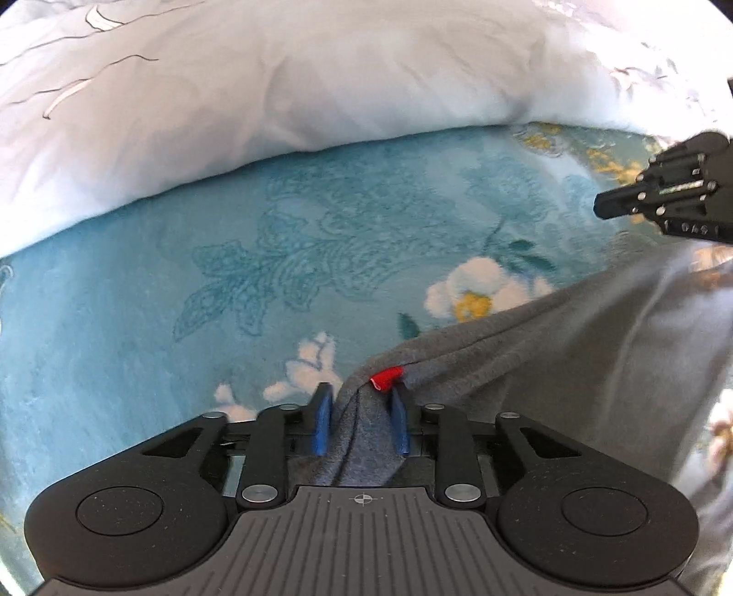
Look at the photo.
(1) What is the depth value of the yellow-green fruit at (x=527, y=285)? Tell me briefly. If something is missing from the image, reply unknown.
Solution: unknown
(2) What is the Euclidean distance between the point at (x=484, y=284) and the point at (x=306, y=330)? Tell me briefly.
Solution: Approximately 11.4 centimeters.
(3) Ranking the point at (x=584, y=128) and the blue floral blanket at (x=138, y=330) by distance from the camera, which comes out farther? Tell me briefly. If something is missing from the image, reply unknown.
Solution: The point at (x=584, y=128), I'd say.
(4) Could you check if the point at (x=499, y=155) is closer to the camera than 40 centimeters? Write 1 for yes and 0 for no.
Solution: 1
